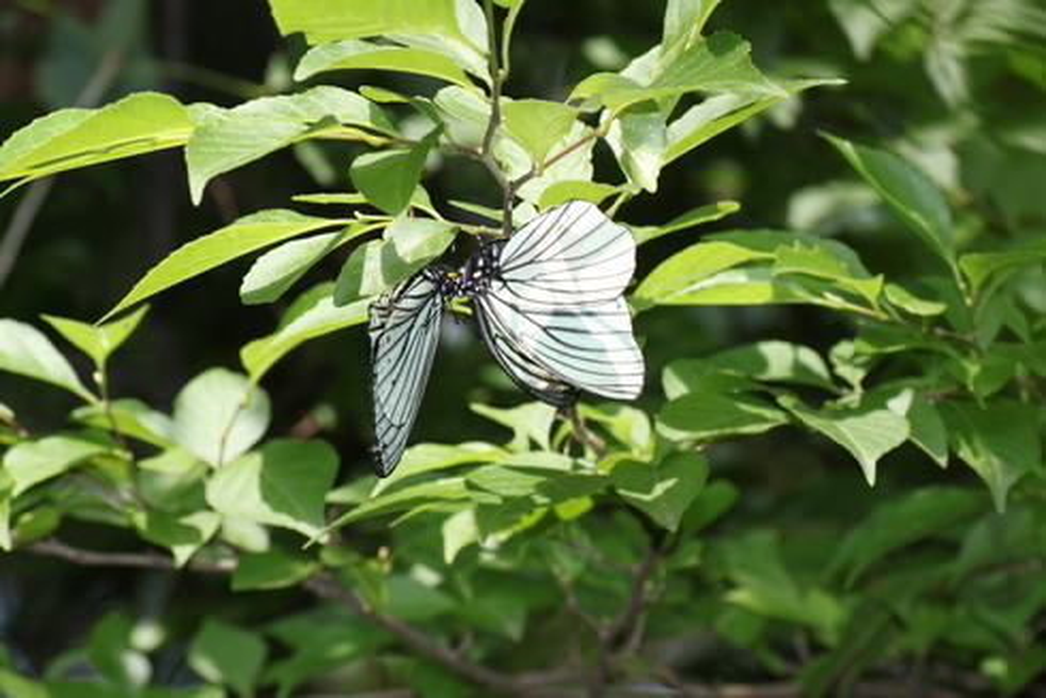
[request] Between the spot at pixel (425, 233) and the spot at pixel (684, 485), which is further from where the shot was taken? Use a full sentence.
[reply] Measured from the camera, the farther of the spot at pixel (684, 485) and the spot at pixel (425, 233) is the spot at pixel (684, 485).
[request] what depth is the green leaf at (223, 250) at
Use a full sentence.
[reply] The green leaf at (223, 250) is at a depth of 0.494 m.
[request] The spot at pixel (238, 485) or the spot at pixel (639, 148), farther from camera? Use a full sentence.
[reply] Between the spot at pixel (639, 148) and the spot at pixel (238, 485), the one that lies farther from the camera is the spot at pixel (238, 485).
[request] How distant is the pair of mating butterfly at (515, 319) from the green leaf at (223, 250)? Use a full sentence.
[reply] The green leaf at (223, 250) and the pair of mating butterfly at (515, 319) are 0.074 m apart.
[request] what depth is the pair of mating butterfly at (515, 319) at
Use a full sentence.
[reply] The depth of the pair of mating butterfly at (515, 319) is 0.508 m.
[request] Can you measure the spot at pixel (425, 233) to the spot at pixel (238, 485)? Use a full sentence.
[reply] Taking depth into account, the spot at pixel (425, 233) and the spot at pixel (238, 485) are 0.191 m apart.
